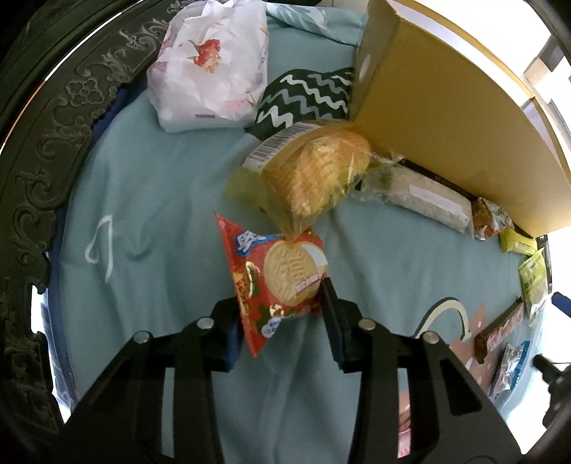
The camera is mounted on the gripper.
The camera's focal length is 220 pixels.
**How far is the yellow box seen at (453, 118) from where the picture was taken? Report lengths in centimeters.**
9.7 cm

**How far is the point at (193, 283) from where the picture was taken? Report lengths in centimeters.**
13.3 cm

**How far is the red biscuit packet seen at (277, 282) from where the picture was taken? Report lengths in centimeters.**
9.6 cm

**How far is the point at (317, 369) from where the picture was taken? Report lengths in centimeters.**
12.6 cm

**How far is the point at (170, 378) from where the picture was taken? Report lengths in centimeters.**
10.9 cm

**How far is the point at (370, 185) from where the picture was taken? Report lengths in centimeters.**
15.7 cm

